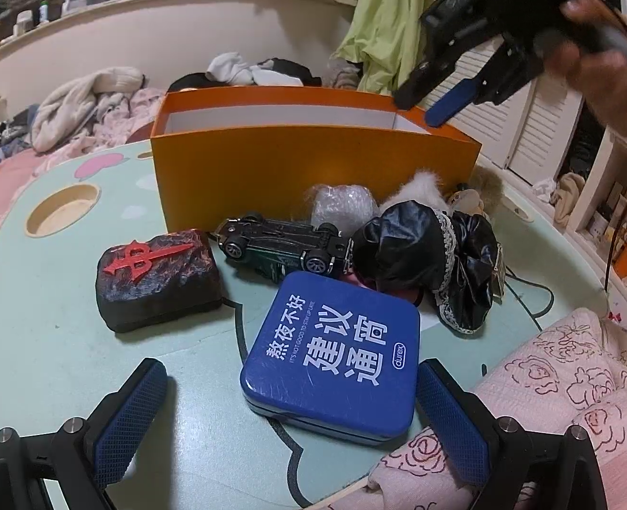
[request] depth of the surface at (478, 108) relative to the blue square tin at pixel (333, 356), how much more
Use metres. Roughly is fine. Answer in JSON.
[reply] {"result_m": 0.70}
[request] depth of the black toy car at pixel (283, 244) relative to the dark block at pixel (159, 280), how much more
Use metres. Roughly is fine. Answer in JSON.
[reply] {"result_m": 0.03}
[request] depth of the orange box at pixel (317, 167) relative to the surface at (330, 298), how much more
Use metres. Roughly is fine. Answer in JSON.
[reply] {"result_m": 0.04}
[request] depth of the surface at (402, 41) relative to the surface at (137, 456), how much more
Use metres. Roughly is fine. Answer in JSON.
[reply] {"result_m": 0.77}
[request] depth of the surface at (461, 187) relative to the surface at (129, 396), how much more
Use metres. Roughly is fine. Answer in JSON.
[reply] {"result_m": 0.15}
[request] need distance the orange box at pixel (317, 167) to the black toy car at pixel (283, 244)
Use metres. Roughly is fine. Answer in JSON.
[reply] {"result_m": 0.06}
